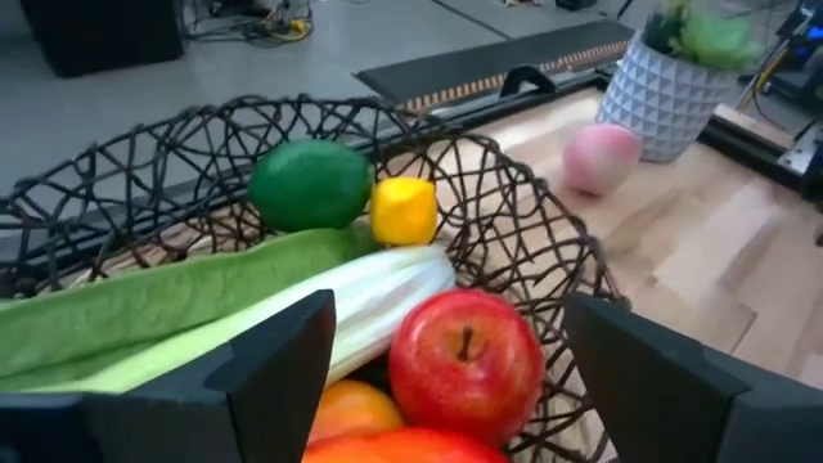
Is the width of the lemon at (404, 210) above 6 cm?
No.
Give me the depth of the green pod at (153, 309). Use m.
The depth is 0.181 m.
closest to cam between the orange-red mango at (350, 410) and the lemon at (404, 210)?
The orange-red mango is closer to the camera.
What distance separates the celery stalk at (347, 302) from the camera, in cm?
That's 23.3 cm.
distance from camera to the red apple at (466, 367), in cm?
Roughly 20.0 cm.
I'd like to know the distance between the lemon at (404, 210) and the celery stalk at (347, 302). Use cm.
About 7.6 cm apart.
